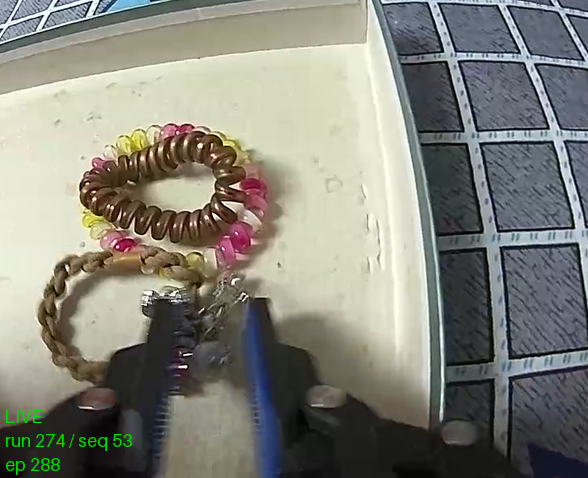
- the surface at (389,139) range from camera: 15.0 cm.
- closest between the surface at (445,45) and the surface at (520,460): The surface at (520,460).
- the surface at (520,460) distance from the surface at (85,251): 16.9 cm.
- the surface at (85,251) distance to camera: 15.5 cm.
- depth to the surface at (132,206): 14.6 cm.
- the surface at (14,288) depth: 15.1 cm.
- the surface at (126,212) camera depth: 14.5 cm.
